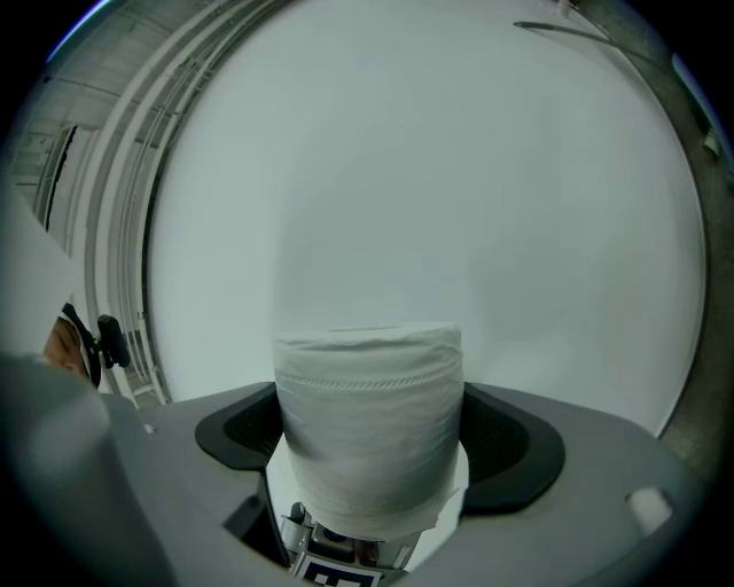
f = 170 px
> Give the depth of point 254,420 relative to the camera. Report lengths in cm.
6.0
